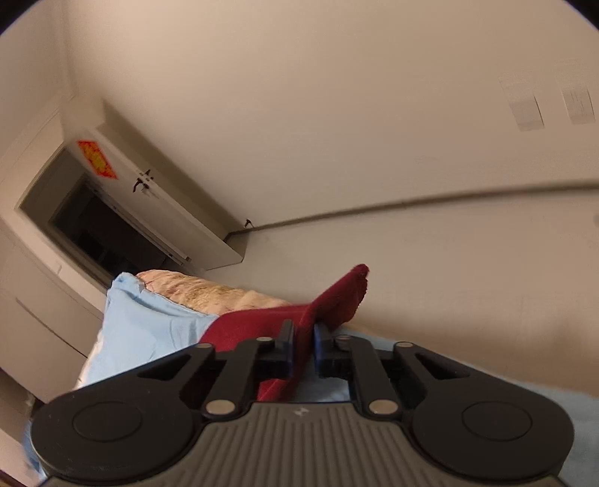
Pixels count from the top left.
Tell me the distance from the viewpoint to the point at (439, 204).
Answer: 106 cm.
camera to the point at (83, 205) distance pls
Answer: 290 cm.
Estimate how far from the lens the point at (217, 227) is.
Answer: 237 cm.
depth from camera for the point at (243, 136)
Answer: 137 cm.
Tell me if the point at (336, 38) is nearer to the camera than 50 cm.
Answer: No.
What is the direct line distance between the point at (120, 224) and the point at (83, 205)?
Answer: 65 cm.
